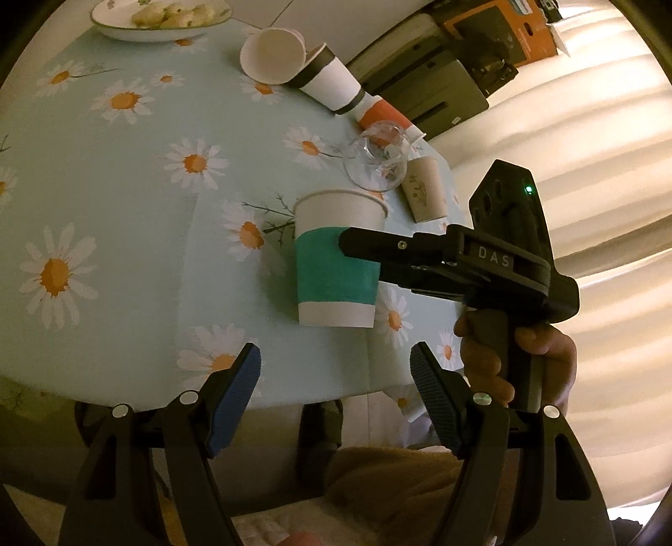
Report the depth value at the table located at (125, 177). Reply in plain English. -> It's 12.6 cm away.
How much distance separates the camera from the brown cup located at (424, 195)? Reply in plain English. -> 33.0 cm.
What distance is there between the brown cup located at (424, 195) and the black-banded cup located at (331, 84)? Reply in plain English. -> I get 19.3 cm.
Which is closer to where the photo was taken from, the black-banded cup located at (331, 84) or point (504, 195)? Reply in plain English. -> It's point (504, 195).
